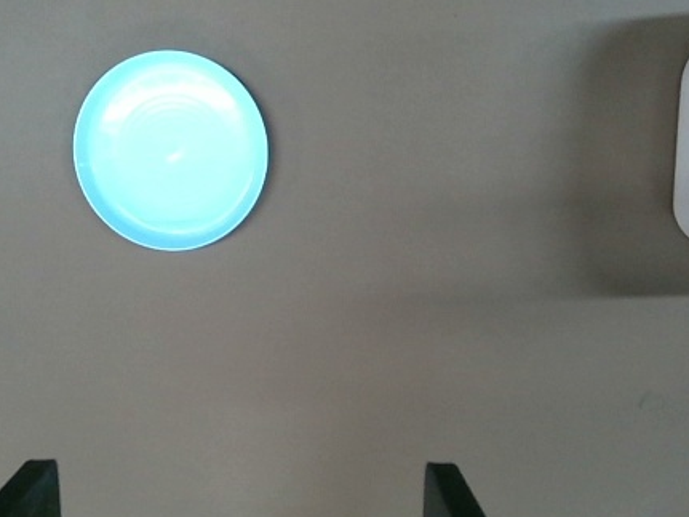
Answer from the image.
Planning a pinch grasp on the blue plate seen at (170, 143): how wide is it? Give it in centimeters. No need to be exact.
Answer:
~18 centimeters
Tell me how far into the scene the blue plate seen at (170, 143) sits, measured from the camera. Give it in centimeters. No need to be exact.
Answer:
~59 centimeters
